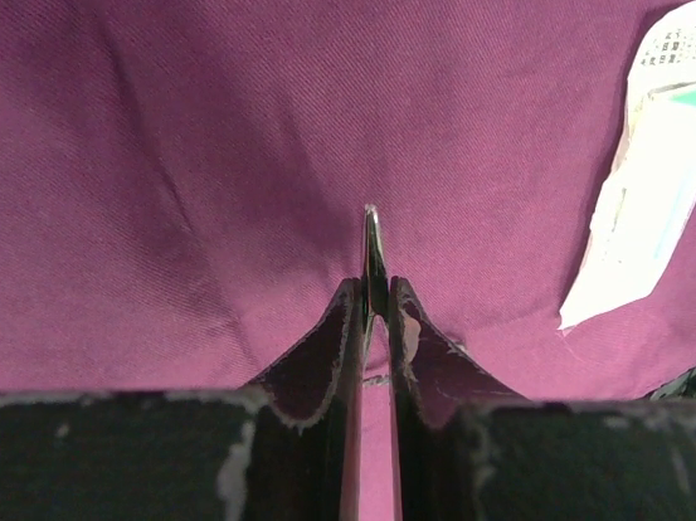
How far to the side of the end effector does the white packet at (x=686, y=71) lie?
Right by 4 inches.

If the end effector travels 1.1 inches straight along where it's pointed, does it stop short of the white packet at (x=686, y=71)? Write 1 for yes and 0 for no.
1

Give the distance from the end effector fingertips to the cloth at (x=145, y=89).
About 3 inches.

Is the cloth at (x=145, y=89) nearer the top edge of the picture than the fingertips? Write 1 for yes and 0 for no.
1.

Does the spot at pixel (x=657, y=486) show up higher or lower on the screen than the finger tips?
Lower.

